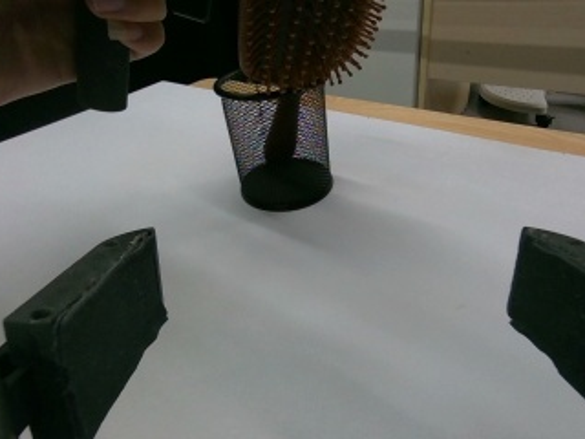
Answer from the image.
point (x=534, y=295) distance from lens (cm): 9
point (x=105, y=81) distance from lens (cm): 24
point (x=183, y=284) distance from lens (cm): 27
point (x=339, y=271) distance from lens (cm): 27
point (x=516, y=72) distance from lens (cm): 126
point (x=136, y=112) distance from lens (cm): 57
